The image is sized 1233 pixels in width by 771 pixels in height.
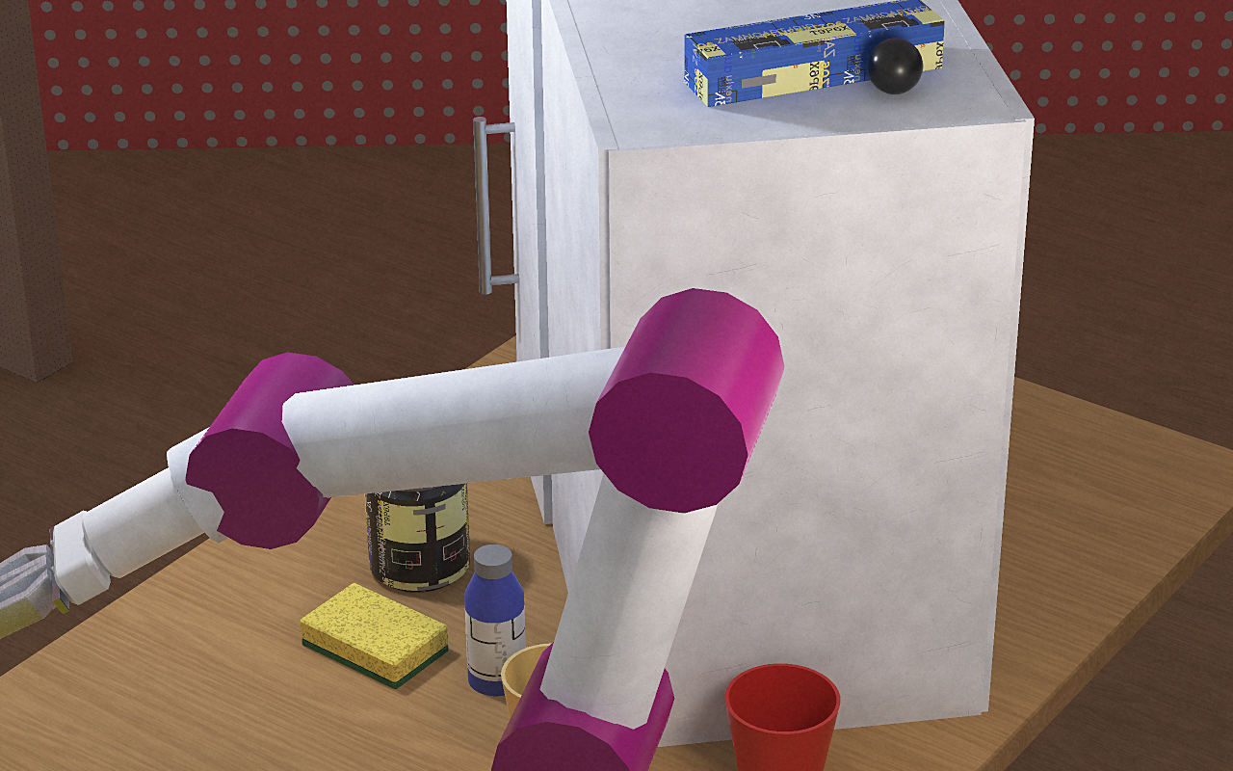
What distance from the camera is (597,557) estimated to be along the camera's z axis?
177.4 cm

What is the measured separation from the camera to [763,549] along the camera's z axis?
2095mm

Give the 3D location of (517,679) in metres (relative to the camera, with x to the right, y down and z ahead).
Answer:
(-0.076, 0.227, 2.147)

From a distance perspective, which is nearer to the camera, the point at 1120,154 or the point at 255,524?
the point at 255,524

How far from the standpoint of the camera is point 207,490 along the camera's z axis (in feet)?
6.410

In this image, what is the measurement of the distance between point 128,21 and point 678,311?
11.296 feet

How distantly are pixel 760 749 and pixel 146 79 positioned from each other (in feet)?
10.605

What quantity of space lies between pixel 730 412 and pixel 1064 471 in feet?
3.008

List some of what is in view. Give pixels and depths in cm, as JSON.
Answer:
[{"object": "box", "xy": [804, 50], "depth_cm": 196.9}, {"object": "ball", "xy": [895, 66], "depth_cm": 195.5}]

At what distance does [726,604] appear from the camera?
2116 millimetres

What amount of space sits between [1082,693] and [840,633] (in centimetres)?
162.5

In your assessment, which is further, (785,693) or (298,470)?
(785,693)

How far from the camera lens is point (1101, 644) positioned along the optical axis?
2290 millimetres

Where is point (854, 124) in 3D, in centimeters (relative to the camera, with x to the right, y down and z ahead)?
(16.6, -18.2, 193.9)

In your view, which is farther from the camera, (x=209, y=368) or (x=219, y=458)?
(x=209, y=368)

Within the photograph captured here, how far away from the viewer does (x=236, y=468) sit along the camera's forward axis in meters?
1.938

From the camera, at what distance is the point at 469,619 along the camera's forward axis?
2207 mm

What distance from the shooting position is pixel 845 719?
2190 millimetres
